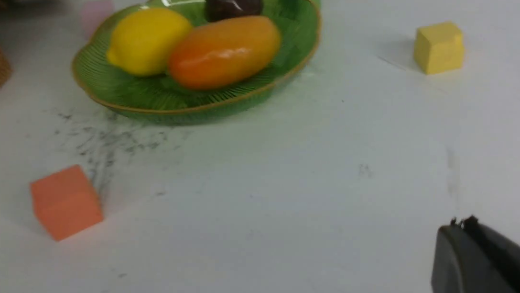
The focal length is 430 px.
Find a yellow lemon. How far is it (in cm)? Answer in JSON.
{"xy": [148, 32], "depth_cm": 40.2}
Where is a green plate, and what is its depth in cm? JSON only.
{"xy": [148, 99], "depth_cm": 42.5}
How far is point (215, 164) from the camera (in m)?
0.360
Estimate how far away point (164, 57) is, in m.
0.409
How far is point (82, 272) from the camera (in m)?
0.296
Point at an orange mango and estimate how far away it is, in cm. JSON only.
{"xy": [229, 48], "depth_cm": 38.1}
